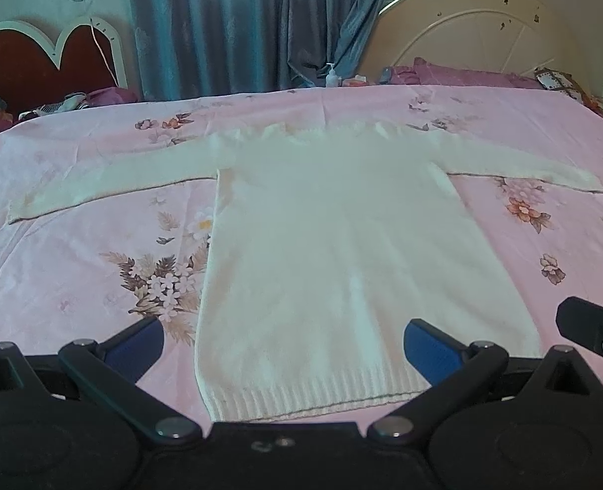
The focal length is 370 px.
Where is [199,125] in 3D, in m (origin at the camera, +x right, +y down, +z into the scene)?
(-0.207, -0.243, 0.703)

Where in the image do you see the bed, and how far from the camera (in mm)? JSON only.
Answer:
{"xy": [45, 254], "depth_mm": 428}

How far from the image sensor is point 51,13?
1.34m

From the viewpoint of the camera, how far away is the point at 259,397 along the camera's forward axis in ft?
1.00

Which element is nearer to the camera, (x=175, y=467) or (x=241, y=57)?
(x=175, y=467)

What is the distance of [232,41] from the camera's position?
163.9cm

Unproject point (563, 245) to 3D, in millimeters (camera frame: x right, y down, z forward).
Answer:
(393, 3, 451)

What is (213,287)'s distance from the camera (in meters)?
0.40

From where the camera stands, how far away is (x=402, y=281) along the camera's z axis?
1.341 feet

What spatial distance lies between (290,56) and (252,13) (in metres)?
0.30

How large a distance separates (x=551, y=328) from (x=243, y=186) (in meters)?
0.47

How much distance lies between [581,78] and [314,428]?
3.03 m

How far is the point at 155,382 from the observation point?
1.024 ft

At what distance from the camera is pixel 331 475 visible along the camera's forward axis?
5.1 cm

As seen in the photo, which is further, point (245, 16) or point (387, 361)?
point (245, 16)

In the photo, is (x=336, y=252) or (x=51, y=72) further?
(x=51, y=72)

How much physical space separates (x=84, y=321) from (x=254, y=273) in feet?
0.67

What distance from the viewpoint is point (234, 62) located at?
5.621 ft
